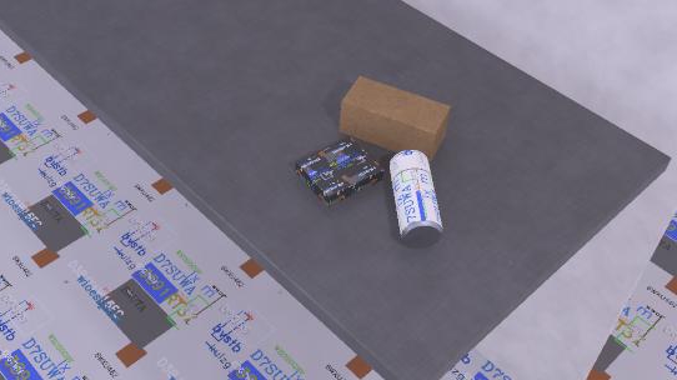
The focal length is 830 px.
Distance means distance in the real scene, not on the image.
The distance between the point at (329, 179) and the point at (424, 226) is 15.4 cm.
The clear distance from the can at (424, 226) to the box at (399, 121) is 2.3 cm.
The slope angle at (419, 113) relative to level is 0 deg.
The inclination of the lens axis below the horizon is 47 deg.
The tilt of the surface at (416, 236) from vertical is 0 deg.
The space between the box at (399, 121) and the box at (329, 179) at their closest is 2.2 cm.
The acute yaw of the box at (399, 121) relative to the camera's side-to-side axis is 25 deg.
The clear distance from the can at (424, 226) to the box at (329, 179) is 0.8 cm.
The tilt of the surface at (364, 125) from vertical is 0 deg.
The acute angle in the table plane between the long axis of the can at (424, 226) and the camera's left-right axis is 86 deg.
